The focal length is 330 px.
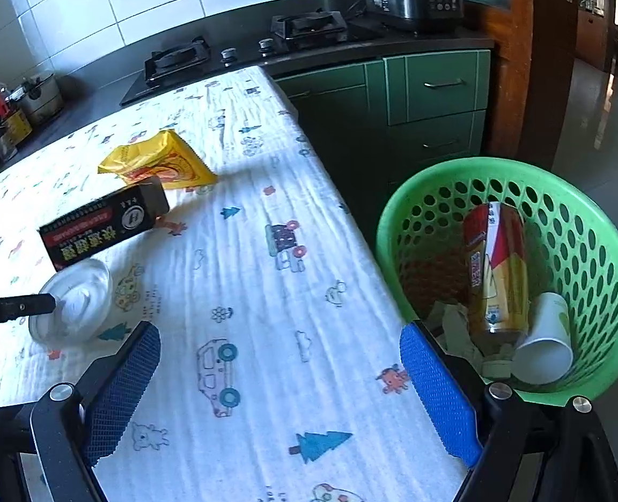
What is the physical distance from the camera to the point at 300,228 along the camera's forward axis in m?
0.269

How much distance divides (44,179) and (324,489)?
0.640 meters

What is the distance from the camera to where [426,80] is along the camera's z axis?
80.4 cm

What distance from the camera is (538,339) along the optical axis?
25.3 centimetres

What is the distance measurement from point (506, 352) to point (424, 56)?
2.613ft

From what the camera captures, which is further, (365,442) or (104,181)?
(104,181)

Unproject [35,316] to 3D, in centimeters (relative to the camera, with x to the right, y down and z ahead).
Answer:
(-23.6, 6.1, 21.1)

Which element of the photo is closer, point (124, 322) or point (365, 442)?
point (365, 442)

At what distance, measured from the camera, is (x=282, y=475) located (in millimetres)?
144

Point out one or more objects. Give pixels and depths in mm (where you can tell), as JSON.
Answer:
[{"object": "can", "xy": [496, 267], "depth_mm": 288}, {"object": "green basket", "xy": [601, 235]}, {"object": "paper cup", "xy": [544, 337], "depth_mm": 251}]

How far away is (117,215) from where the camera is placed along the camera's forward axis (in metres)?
0.262

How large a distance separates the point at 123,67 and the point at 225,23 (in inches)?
16.74

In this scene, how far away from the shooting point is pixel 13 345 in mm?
212

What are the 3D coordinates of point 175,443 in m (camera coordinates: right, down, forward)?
(-0.075, 0.115, 0.159)

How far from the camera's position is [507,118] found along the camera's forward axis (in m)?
0.888

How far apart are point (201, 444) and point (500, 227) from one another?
1.060 feet

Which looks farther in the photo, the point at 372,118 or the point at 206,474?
the point at 372,118

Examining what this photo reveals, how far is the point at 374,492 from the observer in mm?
132
